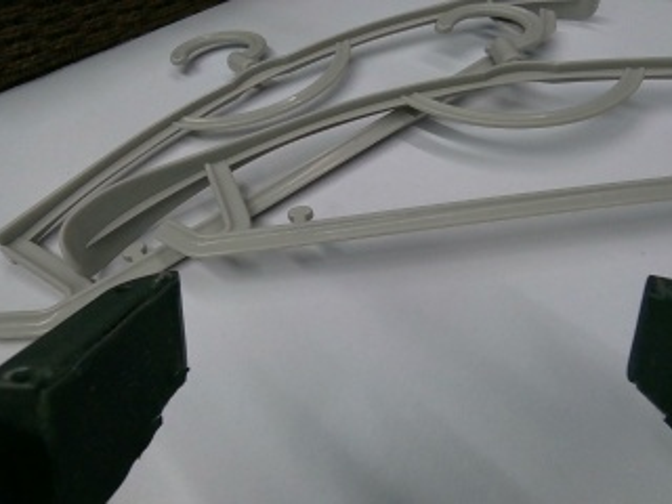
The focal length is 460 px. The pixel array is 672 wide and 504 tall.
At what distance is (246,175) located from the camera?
235 millimetres

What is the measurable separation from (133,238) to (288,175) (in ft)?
0.248

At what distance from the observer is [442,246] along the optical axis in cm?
18.7

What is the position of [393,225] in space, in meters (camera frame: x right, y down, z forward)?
(0.023, -0.010, 0.181)

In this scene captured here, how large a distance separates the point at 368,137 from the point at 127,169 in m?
0.127

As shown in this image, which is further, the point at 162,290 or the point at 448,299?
the point at 448,299

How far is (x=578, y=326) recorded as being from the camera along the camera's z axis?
6.05 inches

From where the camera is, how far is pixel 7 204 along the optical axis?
0.244m

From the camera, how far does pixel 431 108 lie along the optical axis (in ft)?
0.727

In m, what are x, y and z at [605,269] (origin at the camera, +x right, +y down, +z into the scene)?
(0.103, 0.007, 0.167)

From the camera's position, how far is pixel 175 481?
0.457ft

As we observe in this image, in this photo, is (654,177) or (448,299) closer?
(448,299)

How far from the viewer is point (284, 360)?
162 millimetres

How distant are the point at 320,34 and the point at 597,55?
7.44 inches

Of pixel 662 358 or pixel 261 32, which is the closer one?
pixel 662 358

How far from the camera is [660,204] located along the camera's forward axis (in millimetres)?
185

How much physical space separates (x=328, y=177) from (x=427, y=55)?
0.133m
